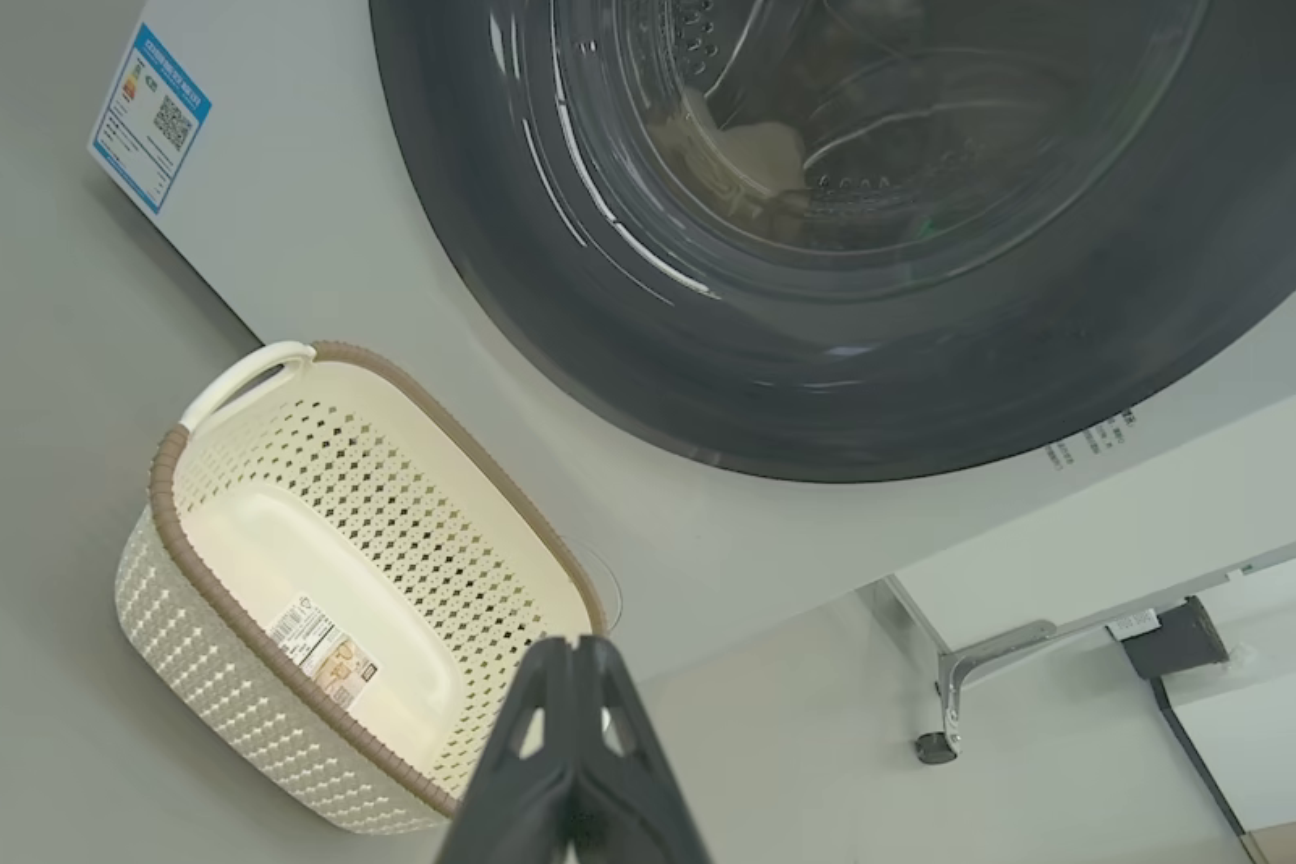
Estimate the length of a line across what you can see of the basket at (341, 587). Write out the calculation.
True span ≈ 23.8 cm
Opposite edges: (212, 725), (476, 445)
Apparent span = √((476 − 212)² + (725 − 445)²) = 385 px
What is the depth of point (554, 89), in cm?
42.5
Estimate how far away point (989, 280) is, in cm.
39.1
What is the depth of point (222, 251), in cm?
55.8
